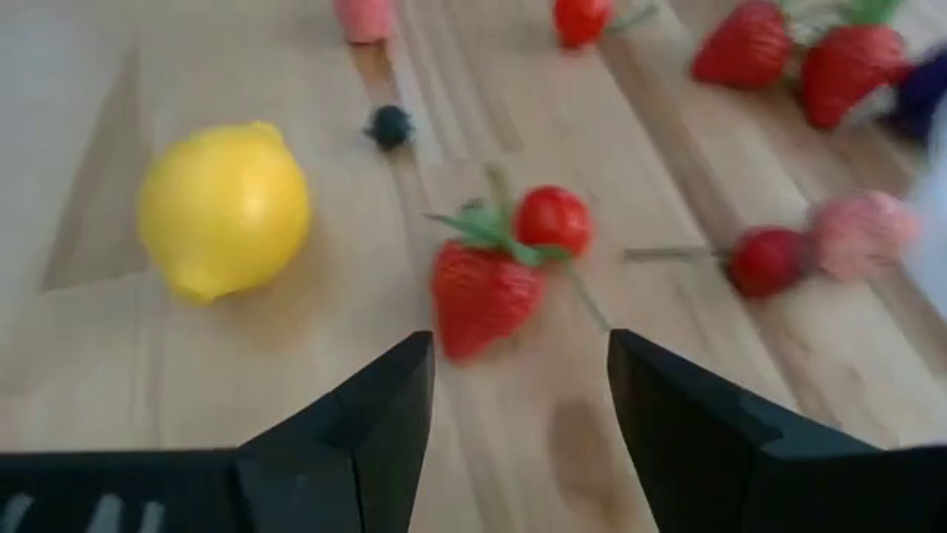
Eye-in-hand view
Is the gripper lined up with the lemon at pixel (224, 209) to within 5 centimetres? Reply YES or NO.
NO

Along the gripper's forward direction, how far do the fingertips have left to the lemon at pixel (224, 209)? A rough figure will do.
1 inch

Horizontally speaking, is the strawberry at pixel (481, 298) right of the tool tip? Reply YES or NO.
NO

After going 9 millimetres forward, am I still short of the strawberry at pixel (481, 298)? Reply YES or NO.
YES

